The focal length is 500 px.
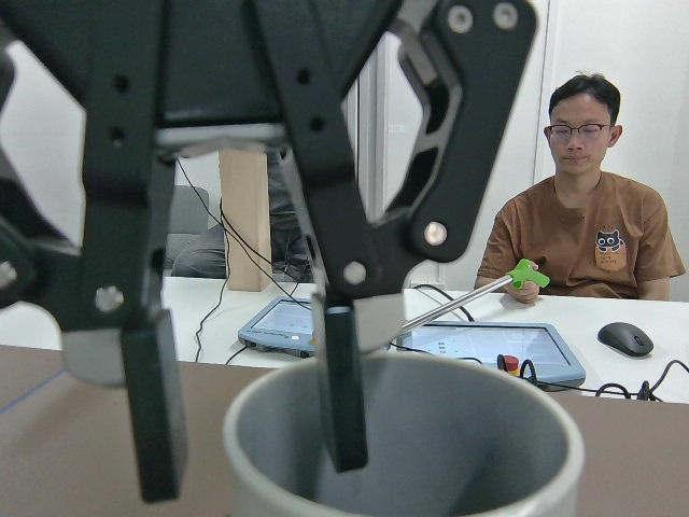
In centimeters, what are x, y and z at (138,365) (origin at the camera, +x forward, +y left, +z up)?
(11.1, 4.6, -2.4)

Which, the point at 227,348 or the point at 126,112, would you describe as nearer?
the point at 126,112

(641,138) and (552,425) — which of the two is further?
(641,138)

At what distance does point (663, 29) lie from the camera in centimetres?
214.6

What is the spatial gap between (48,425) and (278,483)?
20.69 inches

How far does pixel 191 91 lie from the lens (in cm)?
10.0

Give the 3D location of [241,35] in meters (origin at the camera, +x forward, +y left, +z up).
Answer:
(0.098, 0.020, 0.044)

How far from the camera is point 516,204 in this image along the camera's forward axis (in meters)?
1.524

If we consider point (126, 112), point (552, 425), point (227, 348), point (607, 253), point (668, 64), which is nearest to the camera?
point (126, 112)

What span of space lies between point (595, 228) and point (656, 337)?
0.487 metres

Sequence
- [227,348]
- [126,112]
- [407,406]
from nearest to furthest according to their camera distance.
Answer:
[126,112]
[407,406]
[227,348]

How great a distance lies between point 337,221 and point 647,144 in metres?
2.616

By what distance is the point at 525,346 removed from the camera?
90.9cm

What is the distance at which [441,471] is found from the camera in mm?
154

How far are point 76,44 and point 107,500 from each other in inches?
17.90

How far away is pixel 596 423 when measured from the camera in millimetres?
543

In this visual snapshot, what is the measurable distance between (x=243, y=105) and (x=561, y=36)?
98.94 inches

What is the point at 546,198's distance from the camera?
1495 mm

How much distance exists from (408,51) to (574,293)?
147.0cm

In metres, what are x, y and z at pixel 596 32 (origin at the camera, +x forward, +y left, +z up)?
(2.188, -1.107, 0.988)

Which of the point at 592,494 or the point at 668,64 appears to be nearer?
the point at 592,494

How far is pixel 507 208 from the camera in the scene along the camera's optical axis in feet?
5.047

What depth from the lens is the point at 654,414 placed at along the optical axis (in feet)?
1.837
